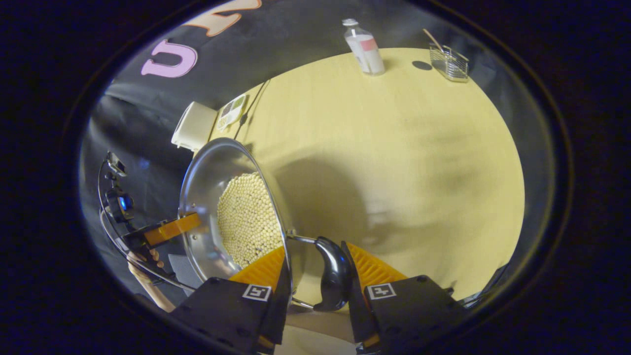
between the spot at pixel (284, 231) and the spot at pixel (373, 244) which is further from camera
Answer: The spot at pixel (373, 244).
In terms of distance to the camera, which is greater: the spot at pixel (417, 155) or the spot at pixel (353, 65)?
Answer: The spot at pixel (353, 65).
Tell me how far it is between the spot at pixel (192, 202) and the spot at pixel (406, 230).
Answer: 383 millimetres.
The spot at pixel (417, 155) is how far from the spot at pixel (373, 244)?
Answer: 184 millimetres.
